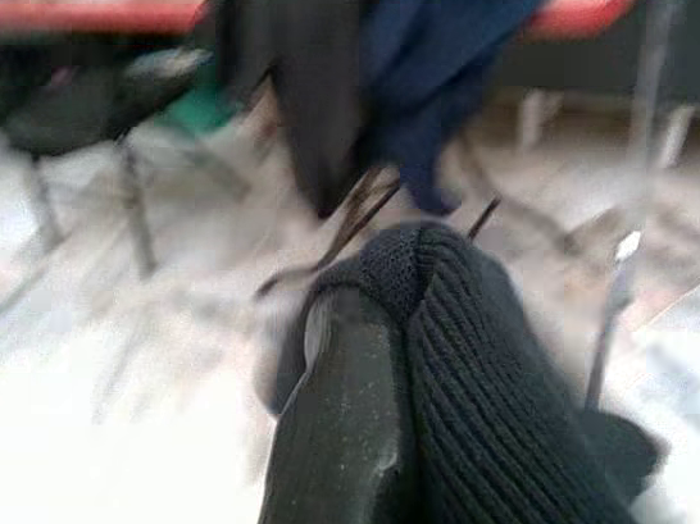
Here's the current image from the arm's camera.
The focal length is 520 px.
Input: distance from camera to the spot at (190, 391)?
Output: 1.079 meters
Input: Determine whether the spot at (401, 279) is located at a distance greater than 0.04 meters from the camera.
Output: Yes
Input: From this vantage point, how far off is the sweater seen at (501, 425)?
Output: 0.063 meters
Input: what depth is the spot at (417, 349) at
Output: 0.072 meters
